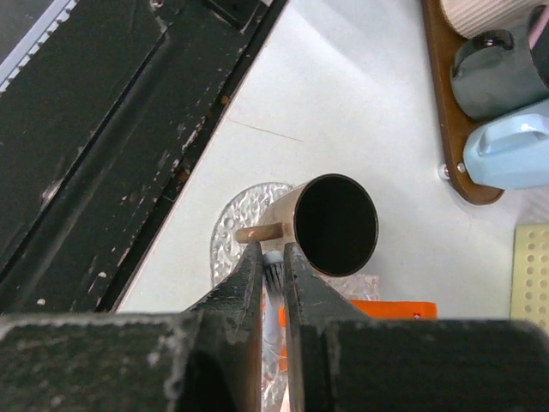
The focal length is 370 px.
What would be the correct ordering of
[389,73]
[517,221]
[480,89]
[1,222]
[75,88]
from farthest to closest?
1. [517,221]
2. [389,73]
3. [480,89]
4. [75,88]
5. [1,222]

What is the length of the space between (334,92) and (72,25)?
0.755 feet

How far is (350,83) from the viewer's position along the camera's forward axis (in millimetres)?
377

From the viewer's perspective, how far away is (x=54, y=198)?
0.244 m

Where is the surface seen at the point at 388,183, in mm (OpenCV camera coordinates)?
(118, -24, 383)

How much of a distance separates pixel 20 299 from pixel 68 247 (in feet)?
0.135

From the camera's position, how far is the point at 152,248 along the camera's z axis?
0.273 metres

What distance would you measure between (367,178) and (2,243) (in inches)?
11.99

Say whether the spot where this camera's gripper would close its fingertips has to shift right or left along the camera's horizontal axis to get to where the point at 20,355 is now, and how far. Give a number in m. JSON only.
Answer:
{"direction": "left", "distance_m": 0.022}

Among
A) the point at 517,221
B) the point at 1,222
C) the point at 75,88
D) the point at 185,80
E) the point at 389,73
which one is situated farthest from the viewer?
the point at 517,221

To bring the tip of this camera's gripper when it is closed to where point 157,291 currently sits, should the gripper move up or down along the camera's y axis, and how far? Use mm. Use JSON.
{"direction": "down", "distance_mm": 45}

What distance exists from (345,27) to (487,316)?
1.198ft

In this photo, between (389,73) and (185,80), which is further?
(389,73)

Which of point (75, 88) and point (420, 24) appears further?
point (420, 24)

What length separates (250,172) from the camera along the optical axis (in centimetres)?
31.5

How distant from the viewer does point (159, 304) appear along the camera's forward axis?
10.63 inches

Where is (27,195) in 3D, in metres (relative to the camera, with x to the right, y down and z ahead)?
(-0.159, -0.007, 0.235)

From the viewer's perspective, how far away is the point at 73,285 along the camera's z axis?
9.60 inches

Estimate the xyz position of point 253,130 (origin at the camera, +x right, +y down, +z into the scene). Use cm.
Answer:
(-1.8, -6.6, 32.1)

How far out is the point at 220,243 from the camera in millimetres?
295

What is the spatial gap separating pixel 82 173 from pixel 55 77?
0.223ft

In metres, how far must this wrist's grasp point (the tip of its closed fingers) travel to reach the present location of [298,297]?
0.061

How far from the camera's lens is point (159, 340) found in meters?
0.033

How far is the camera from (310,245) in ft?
0.970

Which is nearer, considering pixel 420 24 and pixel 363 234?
pixel 363 234

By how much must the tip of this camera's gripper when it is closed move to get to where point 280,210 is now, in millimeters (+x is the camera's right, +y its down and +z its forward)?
(4, -15, 98)

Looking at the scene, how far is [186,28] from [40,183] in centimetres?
16.5
